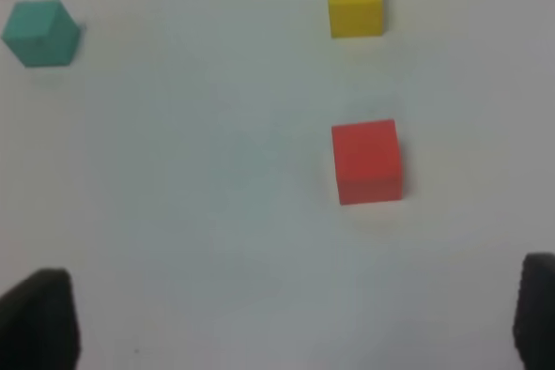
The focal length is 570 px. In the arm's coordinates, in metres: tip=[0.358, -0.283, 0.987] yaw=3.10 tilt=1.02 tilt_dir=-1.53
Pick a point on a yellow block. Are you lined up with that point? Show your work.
Yellow block: pixel (357, 0)
Where the gripper would land, going straight down: below the image
Gap right in the image ≈ 0.047 m
Gap up in the image ≈ 0.285 m
Image right, in the arm's axes = (cos(yaw), sin(yaw)) = (cos(3.10), sin(3.10)) = (-0.999, 0.042)
Image up, in the arm's axes = (-sin(yaw), cos(yaw)) = (-0.042, -0.999)
Move = gap right × image right + gap up × image up = 0.047 × (-0.999, 0.042) + 0.285 × (-0.042, -0.999) = (-0.059, -0.283) m
Goal = tip + move = (0.358, -0.283) + (-0.059, -0.283) = (0.299, -0.566) m
Distance to move = √((-0.059)² + (-0.283)²) = 0.289 m
Lined up (within 0.02 m)? 0.289 ≥ 0.02, so no
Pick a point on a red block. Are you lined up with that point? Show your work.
Red block: pixel (366, 161)
Where the gripper would land, going straight down: below the image
Gap right in the image ≈ 0.040 m
Gap up in the image ≈ 0.151 m
Image right, in the arm's axes = (cos(yaw), sin(yaw)) = (cos(3.10), sin(3.10)) = (-0.999, 0.042)
Image up, in the arm's axes = (-sin(yaw), cos(yaw)) = (-0.042, -0.999)
Move = gap right × image right + gap up × image up = 0.040 × (-0.999, 0.042) + 0.151 × (-0.042, -0.999) = (-0.046, -0.149) m
Goal = tip + move = (0.358, -0.283) + (-0.046, -0.149) = (0.312, -0.432) m
Distance to move = √((-0.046)² + (-0.149)²) = 0.156 m
Lined up (within 0.02 m)? 0.156 ≥ 0.02, so no
